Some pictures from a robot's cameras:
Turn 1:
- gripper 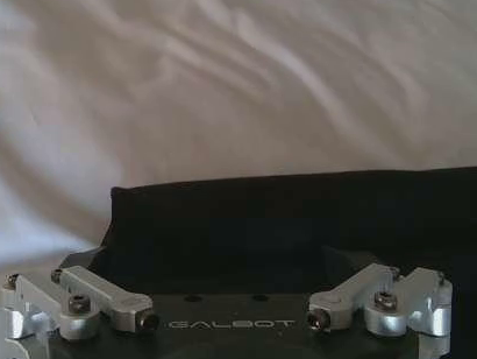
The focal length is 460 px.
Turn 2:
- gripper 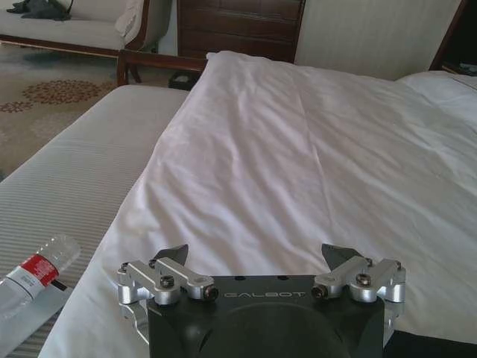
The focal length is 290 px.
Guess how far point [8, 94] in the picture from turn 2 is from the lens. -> 226.0 cm
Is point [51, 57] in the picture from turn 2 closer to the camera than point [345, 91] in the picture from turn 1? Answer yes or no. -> no
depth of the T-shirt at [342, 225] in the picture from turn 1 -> 26.1 cm
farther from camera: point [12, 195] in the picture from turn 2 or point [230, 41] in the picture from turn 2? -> point [230, 41] in the picture from turn 2
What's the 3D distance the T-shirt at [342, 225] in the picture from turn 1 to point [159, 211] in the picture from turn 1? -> 10.1 cm
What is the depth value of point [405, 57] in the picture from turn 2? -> 319.9 cm
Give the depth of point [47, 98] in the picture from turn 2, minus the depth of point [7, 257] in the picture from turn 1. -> 208.6 cm
